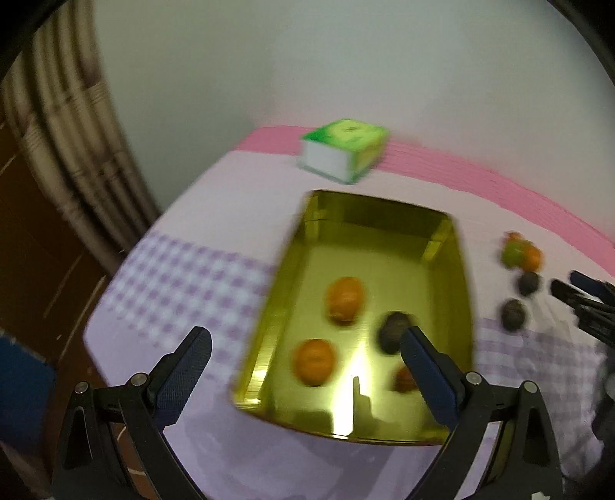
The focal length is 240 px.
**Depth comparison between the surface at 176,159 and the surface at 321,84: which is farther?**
the surface at 176,159

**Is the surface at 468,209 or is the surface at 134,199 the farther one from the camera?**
the surface at 134,199

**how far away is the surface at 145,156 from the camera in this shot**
0.726 m

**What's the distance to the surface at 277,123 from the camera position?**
0.512 m

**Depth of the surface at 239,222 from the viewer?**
0.307 m

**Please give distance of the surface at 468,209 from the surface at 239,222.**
0.354 m

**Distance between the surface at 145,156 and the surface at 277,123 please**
0.620 m

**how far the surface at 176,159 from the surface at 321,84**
0.580 m

